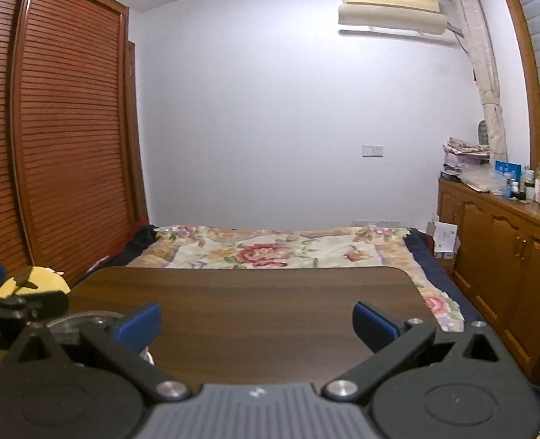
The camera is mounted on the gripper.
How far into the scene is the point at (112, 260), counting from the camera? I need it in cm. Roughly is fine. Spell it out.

One hundred fourteen centimetres

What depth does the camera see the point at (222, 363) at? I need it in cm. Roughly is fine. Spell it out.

Thirty-one centimetres

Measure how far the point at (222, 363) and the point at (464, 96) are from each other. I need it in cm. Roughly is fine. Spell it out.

Two hundred fifty-seven centimetres

